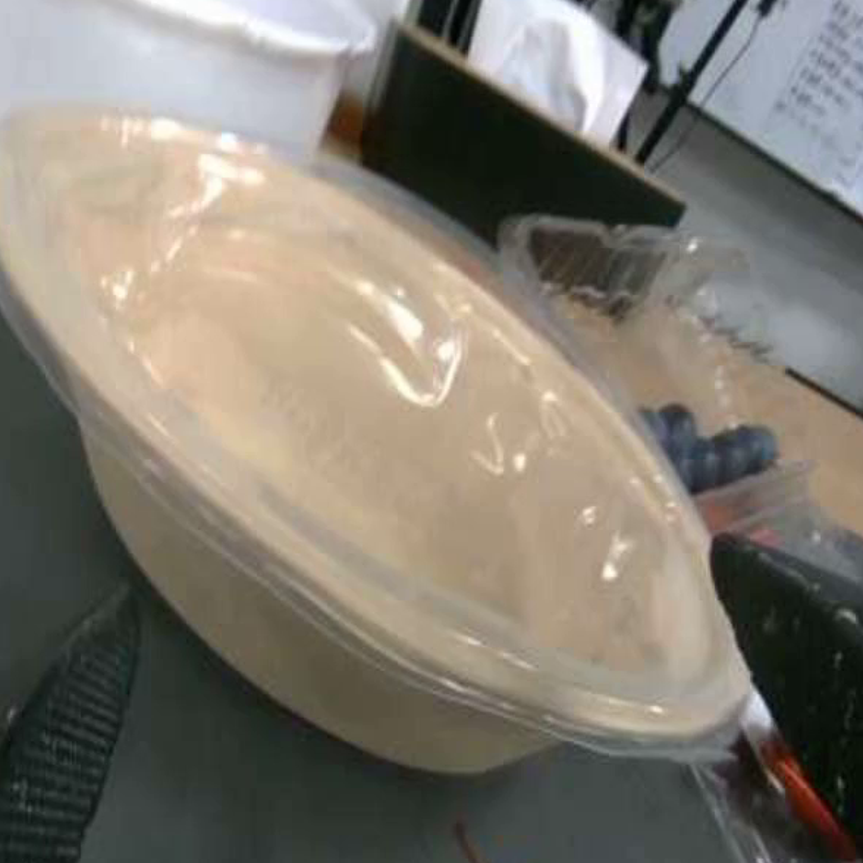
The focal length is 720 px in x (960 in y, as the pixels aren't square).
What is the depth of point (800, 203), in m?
2.552
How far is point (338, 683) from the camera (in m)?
0.161
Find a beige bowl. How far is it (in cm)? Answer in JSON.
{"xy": [348, 488], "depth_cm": 20.9}
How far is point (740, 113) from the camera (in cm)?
221.2
